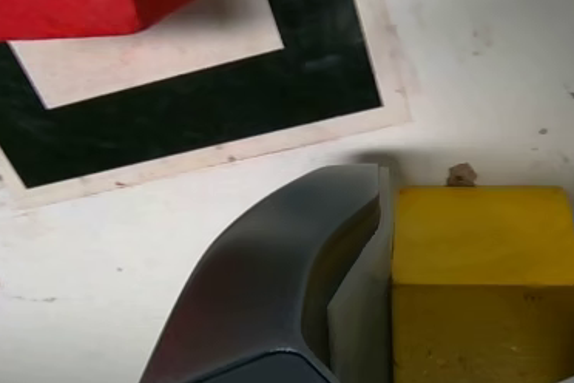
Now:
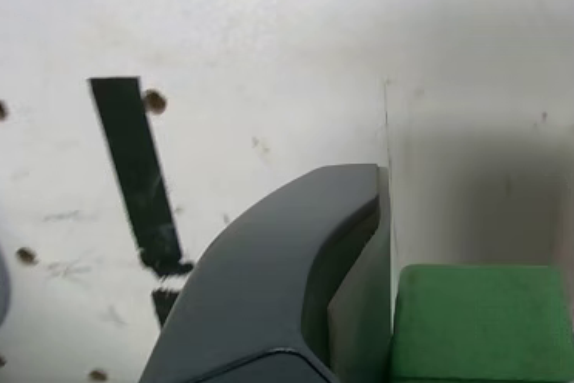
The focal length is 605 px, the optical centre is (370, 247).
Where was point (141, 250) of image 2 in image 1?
out of view
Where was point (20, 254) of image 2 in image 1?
out of view
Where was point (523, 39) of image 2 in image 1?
out of view
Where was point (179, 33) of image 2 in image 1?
out of view
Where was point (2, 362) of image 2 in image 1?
out of view
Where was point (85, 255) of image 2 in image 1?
out of view
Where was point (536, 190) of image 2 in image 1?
out of view
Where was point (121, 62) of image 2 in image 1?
out of view
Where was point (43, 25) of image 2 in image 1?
out of view
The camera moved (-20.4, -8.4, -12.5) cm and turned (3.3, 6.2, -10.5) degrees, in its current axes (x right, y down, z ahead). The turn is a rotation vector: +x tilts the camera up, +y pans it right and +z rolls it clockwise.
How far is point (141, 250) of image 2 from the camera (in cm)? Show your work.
Same point in image 1: out of view, so can't triangulate
Depth by eye ≈ 25.9 cm
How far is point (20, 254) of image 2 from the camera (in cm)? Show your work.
Same point in image 1: out of view, so can't triangulate
Depth by eye ≈ 26.5 cm
